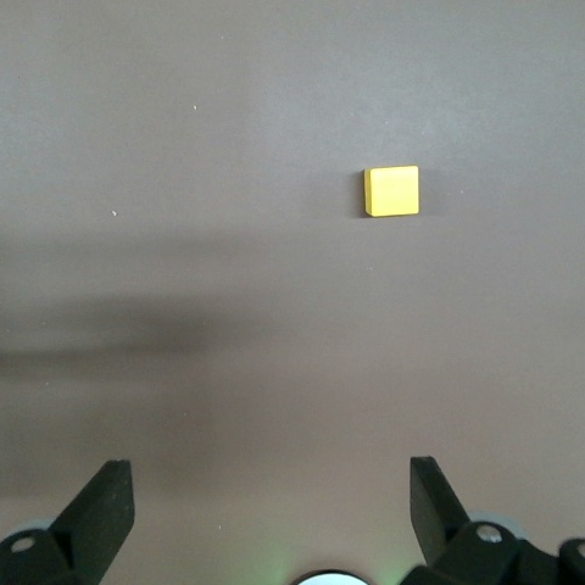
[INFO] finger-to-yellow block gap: 38.0 centimeters
